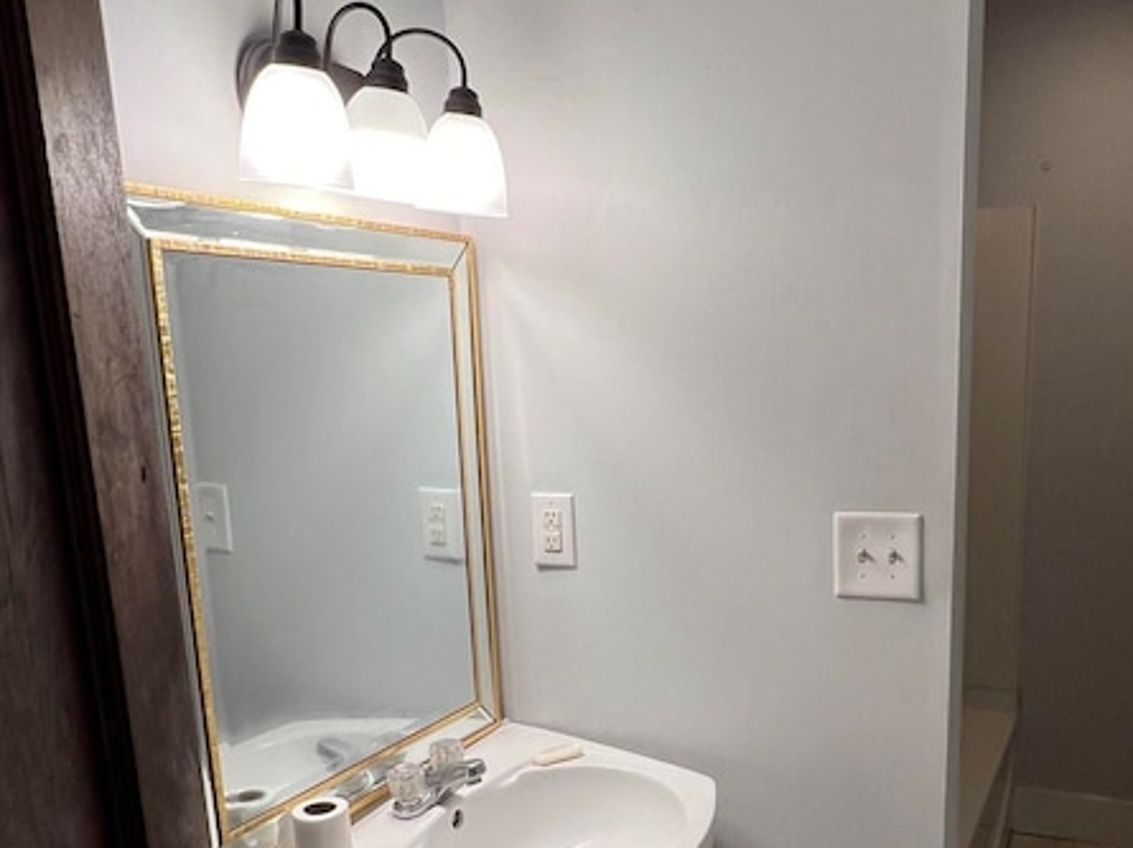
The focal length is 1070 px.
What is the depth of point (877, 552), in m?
1.56
